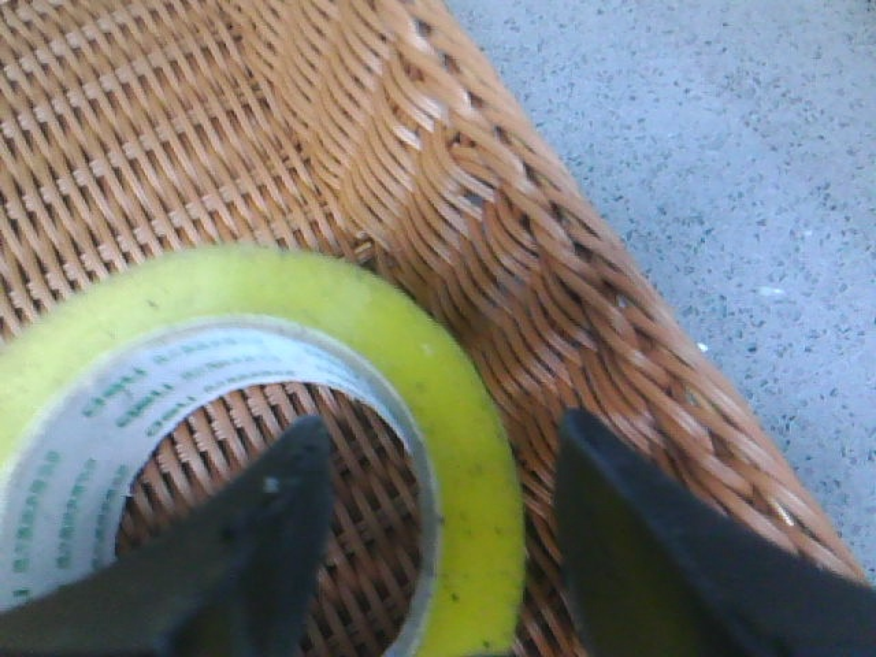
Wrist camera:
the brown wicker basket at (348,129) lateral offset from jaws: Left 23 millimetres
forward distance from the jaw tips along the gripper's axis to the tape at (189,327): 26 millimetres
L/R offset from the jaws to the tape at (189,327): Left 48 millimetres
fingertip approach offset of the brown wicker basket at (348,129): 89 millimetres
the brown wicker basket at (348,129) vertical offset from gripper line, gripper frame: Up 51 millimetres
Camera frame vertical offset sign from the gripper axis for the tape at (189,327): Up
